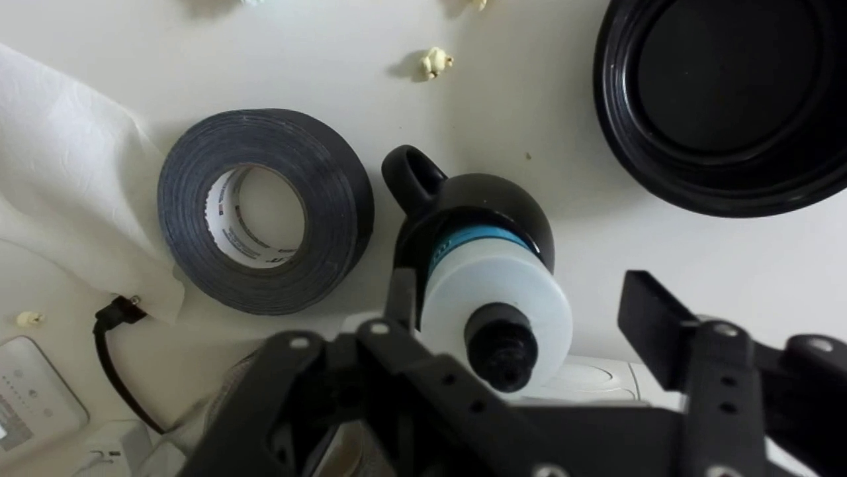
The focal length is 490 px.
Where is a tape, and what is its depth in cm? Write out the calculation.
Position in the image: (266, 280)
Edges: (159, 212), (373, 212)
Span in the image = 373 - 159 = 214 px
Physical span: about 16.0 cm
Distance from the camera = focal length * physical span / span in the image = 490 * 16.0 / 214 = 36.6 cm
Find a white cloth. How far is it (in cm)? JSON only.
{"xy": [81, 161], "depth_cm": 38.5}
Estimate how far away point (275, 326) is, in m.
0.432
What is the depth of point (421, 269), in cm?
27.8
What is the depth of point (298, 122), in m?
0.339
